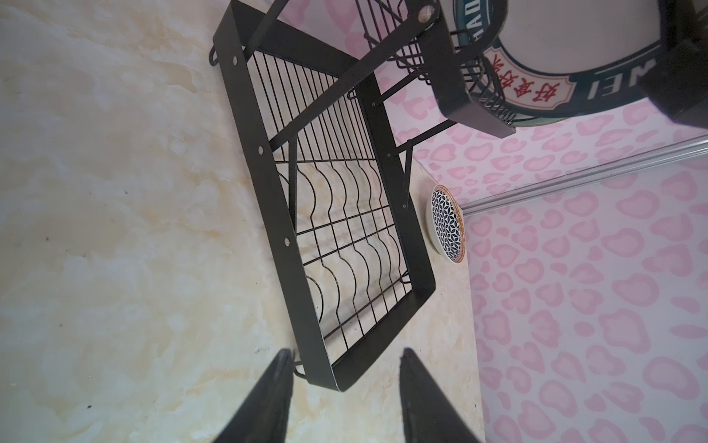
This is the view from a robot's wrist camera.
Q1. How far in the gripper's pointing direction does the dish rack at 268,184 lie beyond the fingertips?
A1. 18.9 centimeters forward.

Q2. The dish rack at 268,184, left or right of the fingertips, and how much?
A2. Looks like 8.2 centimeters left.

